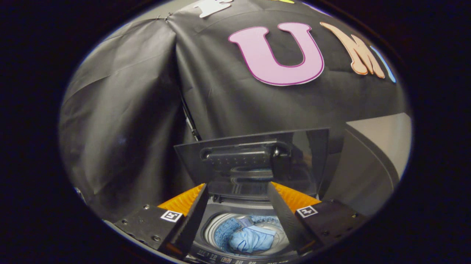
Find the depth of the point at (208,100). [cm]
41.0 centimetres
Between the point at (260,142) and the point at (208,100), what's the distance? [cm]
30.1 centimetres
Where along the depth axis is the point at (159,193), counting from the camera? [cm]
28.9 centimetres
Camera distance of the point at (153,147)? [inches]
12.0 inches
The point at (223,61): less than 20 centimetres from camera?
nope
